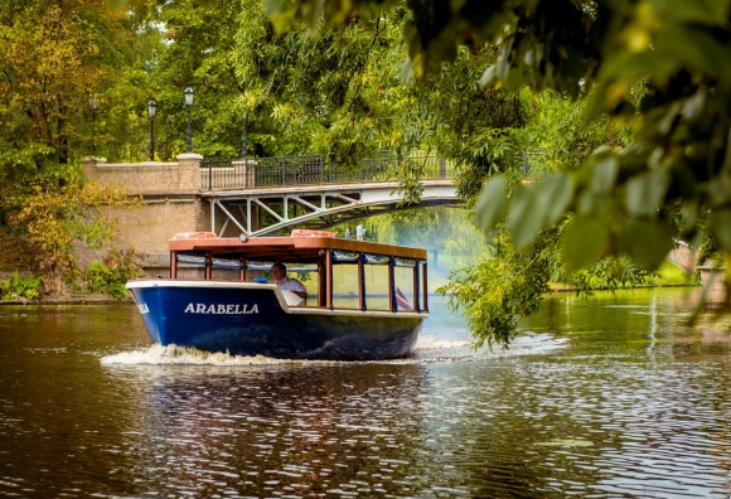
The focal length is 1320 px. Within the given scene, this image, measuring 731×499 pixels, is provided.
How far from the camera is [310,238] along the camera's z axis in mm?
22780

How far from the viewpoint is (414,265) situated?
87.3 ft

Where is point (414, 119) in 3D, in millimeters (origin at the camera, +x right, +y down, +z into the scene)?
(496, -1333, 13460)

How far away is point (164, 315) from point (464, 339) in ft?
35.0

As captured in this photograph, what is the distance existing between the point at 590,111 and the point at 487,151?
989 centimetres

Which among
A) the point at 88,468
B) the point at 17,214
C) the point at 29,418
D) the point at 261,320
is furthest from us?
the point at 17,214

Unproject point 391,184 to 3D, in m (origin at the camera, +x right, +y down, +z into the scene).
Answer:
(0.89, -2.24, 45.56)

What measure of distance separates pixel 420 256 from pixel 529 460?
51.4ft

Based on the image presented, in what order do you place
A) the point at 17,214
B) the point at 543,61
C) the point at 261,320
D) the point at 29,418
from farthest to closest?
the point at 17,214
the point at 261,320
the point at 29,418
the point at 543,61

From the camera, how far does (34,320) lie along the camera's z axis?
117ft

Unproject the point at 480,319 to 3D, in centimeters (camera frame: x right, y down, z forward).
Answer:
(105, 64, 1197)

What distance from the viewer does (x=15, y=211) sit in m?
48.9

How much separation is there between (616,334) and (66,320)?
15.2 meters

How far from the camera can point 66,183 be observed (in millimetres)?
49393

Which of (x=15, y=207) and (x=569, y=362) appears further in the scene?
(x=15, y=207)

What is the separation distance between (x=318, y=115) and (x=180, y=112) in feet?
136

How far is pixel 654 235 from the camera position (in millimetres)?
2592

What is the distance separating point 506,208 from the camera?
306cm

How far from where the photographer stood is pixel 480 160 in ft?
42.6

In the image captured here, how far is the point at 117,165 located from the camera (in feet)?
169

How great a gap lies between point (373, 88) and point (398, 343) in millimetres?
11558

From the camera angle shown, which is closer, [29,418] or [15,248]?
[29,418]

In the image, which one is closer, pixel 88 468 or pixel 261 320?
pixel 88 468
